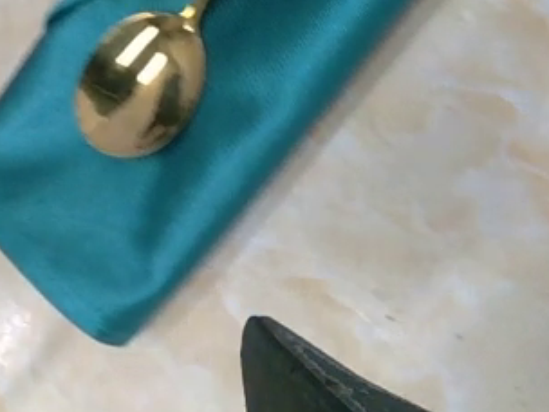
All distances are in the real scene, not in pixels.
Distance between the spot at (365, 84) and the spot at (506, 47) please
about 1.4 inches
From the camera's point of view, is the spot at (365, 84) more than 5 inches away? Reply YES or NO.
YES
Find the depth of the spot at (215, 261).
about 9.9 inches
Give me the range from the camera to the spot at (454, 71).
about 8.6 inches
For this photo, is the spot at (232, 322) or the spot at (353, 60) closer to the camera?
the spot at (353, 60)
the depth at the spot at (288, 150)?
about 9.0 inches
